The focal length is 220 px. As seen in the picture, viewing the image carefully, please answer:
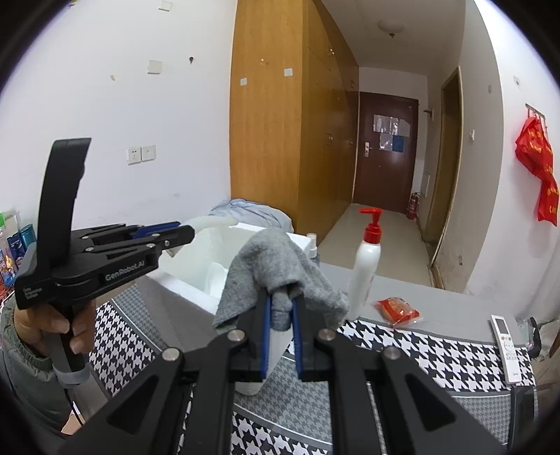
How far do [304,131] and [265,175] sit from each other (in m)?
0.42

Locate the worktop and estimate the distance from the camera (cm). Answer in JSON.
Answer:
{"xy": [437, 354], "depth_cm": 25.3}

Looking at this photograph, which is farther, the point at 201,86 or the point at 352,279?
the point at 201,86

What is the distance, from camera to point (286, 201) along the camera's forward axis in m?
1.49

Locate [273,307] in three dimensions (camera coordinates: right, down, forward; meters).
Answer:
(-0.003, 0.035, 0.105)

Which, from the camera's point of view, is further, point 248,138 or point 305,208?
point 305,208

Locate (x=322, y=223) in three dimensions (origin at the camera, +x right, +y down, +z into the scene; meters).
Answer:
(0.429, -0.154, 2.156)

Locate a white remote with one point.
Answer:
(505, 344)

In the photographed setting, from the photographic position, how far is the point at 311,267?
0.13 m

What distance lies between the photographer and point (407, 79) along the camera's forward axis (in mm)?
2359

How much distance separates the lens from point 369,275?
0.31 m

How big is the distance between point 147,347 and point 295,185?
1.30 m

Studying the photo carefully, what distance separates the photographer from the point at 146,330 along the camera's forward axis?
0.30m

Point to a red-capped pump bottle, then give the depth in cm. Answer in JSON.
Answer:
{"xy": [366, 269], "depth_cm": 30.8}

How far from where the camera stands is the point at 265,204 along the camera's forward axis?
158.6cm

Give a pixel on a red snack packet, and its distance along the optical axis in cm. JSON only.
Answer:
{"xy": [397, 309], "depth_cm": 33.9}

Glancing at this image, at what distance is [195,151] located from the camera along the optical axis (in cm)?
125.4

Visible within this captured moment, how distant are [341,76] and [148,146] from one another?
2.13m

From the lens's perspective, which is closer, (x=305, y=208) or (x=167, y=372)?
(x=167, y=372)

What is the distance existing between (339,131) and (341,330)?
2.27 m

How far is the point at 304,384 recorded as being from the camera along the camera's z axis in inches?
9.61
